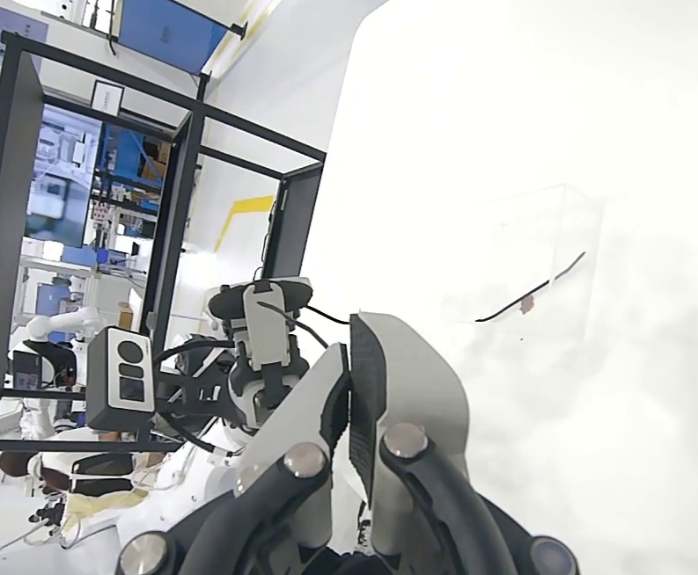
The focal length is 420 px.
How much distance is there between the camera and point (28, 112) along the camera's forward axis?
911mm

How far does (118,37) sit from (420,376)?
519.2cm

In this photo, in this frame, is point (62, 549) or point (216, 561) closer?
point (216, 561)

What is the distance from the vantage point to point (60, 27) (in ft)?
12.632

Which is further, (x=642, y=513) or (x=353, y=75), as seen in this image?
(x=353, y=75)

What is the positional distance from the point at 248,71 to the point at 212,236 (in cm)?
146.8

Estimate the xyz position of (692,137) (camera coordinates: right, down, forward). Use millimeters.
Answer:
(208, -92, 243)

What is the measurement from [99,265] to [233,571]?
4.609 metres

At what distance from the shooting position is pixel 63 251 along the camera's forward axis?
155.65 inches

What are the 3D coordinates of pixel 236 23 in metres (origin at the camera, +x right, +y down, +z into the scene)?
(-1.018, -2.368, 3.853)

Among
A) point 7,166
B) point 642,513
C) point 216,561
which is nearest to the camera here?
point 216,561

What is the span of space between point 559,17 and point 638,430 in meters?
0.336

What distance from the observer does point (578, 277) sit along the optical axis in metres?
0.290

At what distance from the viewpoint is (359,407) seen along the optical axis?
0.110m

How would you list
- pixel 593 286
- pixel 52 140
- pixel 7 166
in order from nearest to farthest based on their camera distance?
pixel 593 286 → pixel 7 166 → pixel 52 140

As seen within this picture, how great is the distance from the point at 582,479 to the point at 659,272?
5.51 inches

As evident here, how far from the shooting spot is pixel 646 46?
27.9 cm

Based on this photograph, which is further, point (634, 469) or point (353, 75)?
point (353, 75)

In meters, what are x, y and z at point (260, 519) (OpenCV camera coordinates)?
(-0.015, 0.040, 0.071)

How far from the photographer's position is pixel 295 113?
259.5cm

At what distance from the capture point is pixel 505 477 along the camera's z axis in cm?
30.8

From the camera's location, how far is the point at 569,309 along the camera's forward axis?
29.1cm

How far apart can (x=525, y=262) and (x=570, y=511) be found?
18.1cm
